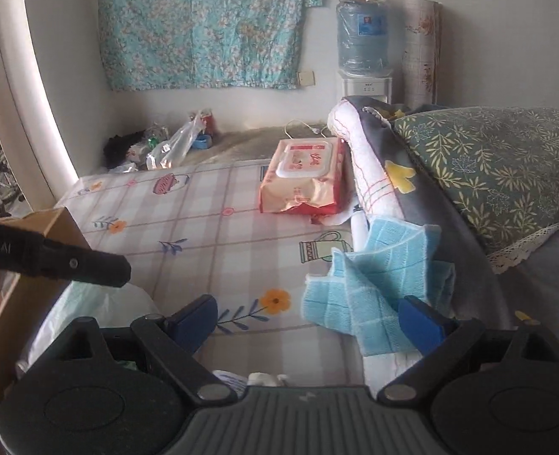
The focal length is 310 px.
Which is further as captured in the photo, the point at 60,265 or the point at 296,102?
the point at 296,102

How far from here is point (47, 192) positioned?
5.117 feet

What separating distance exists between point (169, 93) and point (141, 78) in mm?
208

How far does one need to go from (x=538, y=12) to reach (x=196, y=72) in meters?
2.22

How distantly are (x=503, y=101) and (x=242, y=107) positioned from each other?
1708mm

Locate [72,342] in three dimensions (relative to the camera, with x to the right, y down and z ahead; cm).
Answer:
(-5.8, 3.1, 7.0)

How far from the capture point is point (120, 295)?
0.30 meters

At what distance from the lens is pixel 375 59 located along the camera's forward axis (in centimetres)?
138.1

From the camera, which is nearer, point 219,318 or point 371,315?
point 371,315

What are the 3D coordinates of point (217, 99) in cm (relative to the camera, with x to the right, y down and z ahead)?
(-39.4, -78.3, 181.9)

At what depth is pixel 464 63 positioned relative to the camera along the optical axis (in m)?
1.47

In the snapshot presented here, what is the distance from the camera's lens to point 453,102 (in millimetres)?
1643

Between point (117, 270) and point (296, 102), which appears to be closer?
point (117, 270)

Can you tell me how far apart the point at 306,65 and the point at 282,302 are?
1.66 m

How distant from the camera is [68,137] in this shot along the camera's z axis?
1416mm

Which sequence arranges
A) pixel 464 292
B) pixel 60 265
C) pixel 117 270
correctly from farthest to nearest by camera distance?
pixel 464 292 → pixel 117 270 → pixel 60 265

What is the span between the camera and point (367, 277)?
272 millimetres

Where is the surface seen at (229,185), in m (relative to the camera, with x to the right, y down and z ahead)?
(-0.089, -0.075, 0.562)

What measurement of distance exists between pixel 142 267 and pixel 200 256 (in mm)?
93

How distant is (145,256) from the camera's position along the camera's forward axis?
17.74 inches

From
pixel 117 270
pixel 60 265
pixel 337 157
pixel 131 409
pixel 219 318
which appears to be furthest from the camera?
pixel 337 157

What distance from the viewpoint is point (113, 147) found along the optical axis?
5.855ft

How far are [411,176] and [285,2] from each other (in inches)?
62.24
